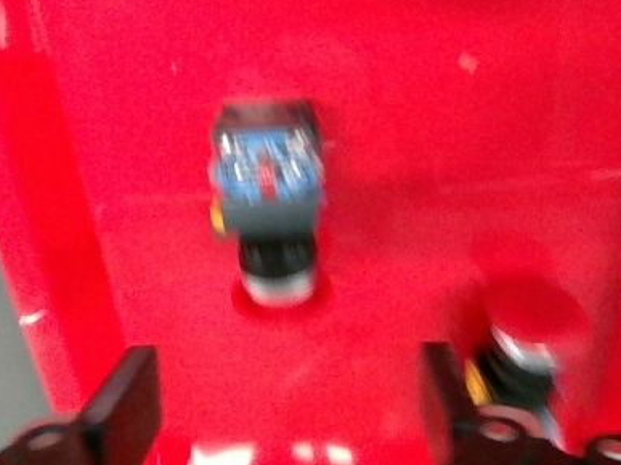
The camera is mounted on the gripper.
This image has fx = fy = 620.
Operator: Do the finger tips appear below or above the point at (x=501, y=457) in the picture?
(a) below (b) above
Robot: (b) above
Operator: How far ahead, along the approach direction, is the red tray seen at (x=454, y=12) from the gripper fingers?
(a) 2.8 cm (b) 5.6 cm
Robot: (b) 5.6 cm
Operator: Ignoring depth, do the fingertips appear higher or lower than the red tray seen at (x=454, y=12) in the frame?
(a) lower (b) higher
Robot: (a) lower
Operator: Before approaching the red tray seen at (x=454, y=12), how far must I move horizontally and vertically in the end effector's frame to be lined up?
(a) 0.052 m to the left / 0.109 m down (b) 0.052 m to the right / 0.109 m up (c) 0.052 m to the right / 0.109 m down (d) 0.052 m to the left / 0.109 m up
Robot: (b) 0.052 m to the right / 0.109 m up
